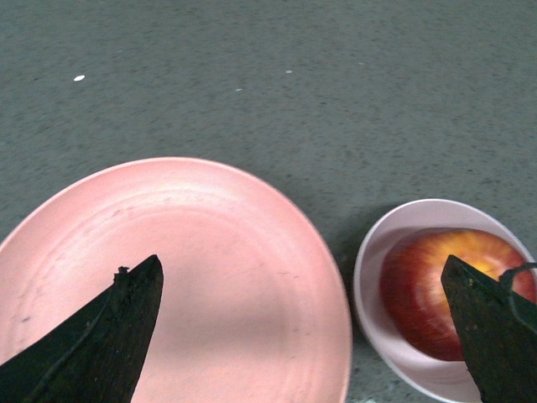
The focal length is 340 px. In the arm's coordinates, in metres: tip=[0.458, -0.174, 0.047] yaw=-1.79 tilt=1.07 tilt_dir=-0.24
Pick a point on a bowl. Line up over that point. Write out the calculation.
Bowl: pixel (373, 251)
Spot straight below the gripper: (269, 341)
Error right in the picture ≈ 0.067 m
Error up in the picture ≈ 0.055 m
Picture right, in the arm's axes = (cos(yaw), sin(yaw)) = (cos(-1.79), sin(-1.79)) = (-0.217, -0.976)
Picture up, in the arm's axes = (-sin(yaw), cos(yaw)) = (0.976, -0.217)
Move = error right × picture right + error up × picture up = 0.067 × (-0.217, -0.976) + 0.055 × (0.976, -0.217) = (0.039, -0.077) m
Goal = tip + move = (0.458, -0.174) + (0.039, -0.077) = (0.497, -0.251) m
Distance to move = √(0.039² + (-0.077)²) = 0.086 m
Already lined up (within 0.02 m)? 0.086 ≥ 0.02, so no
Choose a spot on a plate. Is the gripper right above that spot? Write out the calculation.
Plate: pixel (211, 269)
Spot straight below the gripper: (269, 341)
Error right in the picture ≈ -0.042 m
Error up in the picture ≈ 0.046 m
Picture right, in the arm's axes = (cos(yaw), sin(yaw)) = (cos(-1.79), sin(-1.79)) = (-0.217, -0.976)
Picture up, in the arm's axes = (-sin(yaw), cos(yaw)) = (0.976, -0.217)
Move = error right × picture right + error up × picture up = -0.042 × (-0.217, -0.976) + 0.046 × (0.976, -0.217) = (0.054, 0.031) m
Goal = tip + move = (0.458, -0.174) + (0.054, 0.031) = (0.512, -0.143) m
Distance to move = √(0.054² + 0.031²) = 0.062 m
Lined up (within 0.02 m)? 0.062 ≥ 0.02, so no
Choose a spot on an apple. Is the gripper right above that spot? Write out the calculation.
Apple: pixel (420, 290)
Spot straight below the gripper: (269, 341)
Error right in the picture ≈ 0.077 m
Error up in the picture ≈ 0.019 m
Picture right, in the arm's axes = (cos(yaw), sin(yaw)) = (cos(-1.79), sin(-1.79)) = (-0.217, -0.976)
Picture up, in the arm's axes = (-sin(yaw), cos(yaw)) = (0.976, -0.217)
Move = error right × picture right + error up × picture up = 0.077 × (-0.217, -0.976) + 0.019 × (0.976, -0.217) = (0.002, -0.079) m
Goal = tip + move = (0.458, -0.174) + (0.002, -0.079) = (0.460, -0.253) m
Distance to move = √(0.002² + (-0.079)²) = 0.079 m
Lined up (within 0.02 m)? 0.079 ≥ 0.02, so no
